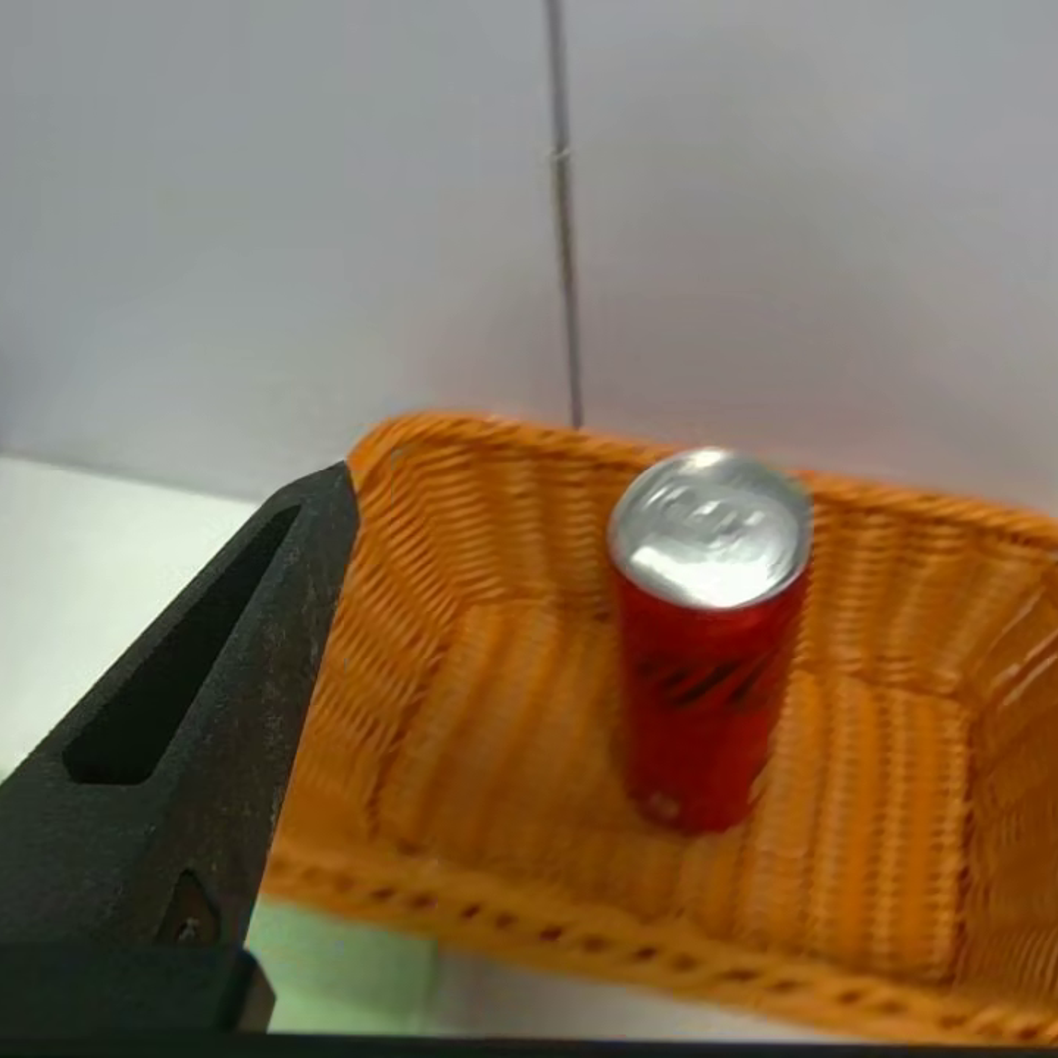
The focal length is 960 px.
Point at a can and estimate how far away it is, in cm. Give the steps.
Position in the image: (707, 531)
Endpoints: (620, 639), (794, 639)
Size in the image = 794 − 620 = 174 px
Actual size ≈ 4.9 cm
Distance from the camera = focal length × actual size ÷ size in the image = 960 × 4.9 ÷ 174 = 27.0 cm
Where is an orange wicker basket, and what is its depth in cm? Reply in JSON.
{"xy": [929, 901], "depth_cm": 34.0}
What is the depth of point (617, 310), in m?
0.349
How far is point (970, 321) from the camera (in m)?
0.320
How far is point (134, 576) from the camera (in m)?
0.448
